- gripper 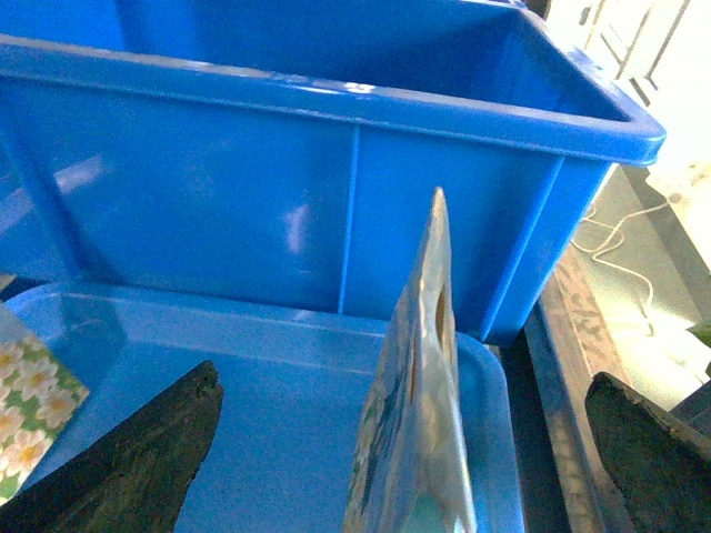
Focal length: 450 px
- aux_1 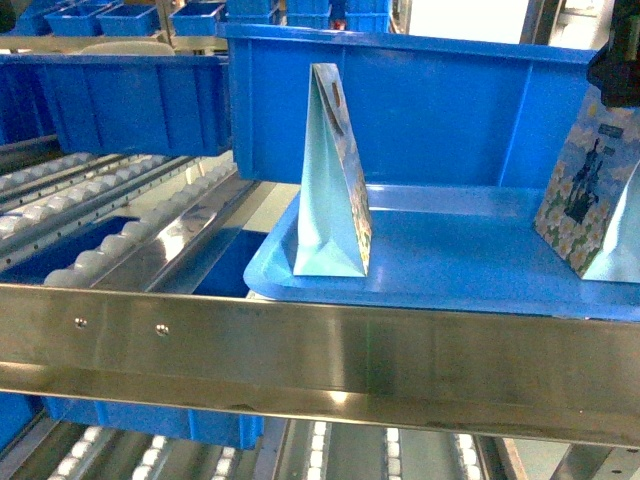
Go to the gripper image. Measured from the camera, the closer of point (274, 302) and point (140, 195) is point (140, 195).
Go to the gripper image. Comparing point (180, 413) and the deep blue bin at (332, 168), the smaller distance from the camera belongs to point (180, 413).
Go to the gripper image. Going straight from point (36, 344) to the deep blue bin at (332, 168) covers 7 inches.
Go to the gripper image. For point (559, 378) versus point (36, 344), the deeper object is point (559, 378).
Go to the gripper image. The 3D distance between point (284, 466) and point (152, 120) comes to 8 inches.
